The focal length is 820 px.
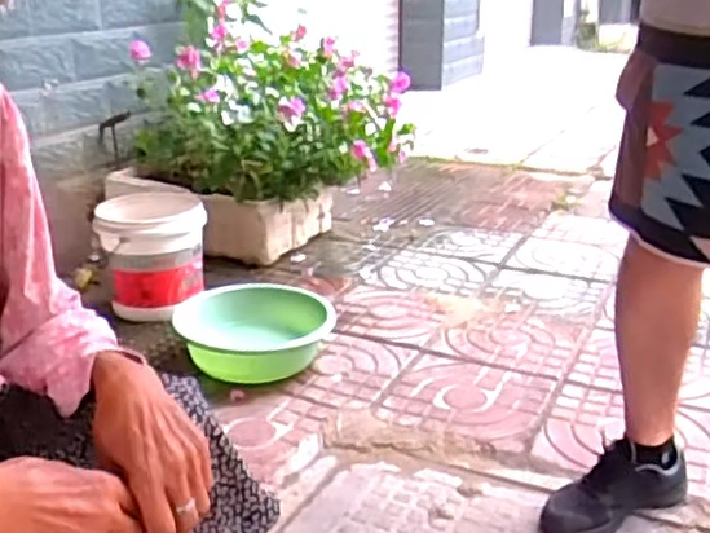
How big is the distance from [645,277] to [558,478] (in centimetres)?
37.2

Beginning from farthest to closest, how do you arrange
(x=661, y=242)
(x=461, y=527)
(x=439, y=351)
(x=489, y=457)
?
(x=439, y=351) > (x=489, y=457) > (x=461, y=527) > (x=661, y=242)

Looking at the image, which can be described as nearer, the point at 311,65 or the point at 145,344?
the point at 145,344

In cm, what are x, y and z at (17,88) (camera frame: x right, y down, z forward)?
(-91.6, -48.2, 221.7)

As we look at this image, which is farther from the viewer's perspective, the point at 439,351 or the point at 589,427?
the point at 439,351

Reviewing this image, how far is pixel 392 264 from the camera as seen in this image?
2215mm

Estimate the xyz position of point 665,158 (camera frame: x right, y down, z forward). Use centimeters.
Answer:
(37.2, -12.9, 99.0)

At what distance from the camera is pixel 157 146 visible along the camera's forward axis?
8.312 ft

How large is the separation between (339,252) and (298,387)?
2.492 feet

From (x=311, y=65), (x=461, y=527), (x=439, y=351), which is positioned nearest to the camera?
(x=461, y=527)

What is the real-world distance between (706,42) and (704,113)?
0.082 metres

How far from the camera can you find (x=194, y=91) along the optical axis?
2.087 metres

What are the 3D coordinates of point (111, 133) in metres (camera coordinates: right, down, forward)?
(-0.739, -0.403, 2.489)

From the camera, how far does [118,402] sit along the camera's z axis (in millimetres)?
652

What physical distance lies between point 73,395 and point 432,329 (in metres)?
1.201

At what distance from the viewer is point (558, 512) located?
1219mm

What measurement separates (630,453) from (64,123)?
6.054 ft

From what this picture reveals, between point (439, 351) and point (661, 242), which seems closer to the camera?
point (661, 242)

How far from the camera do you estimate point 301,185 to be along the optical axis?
228.2 centimetres

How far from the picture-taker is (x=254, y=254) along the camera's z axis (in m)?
2.247

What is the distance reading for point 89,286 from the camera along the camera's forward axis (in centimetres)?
212.3

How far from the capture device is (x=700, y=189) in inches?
37.83

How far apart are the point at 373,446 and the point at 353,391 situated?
0.595ft
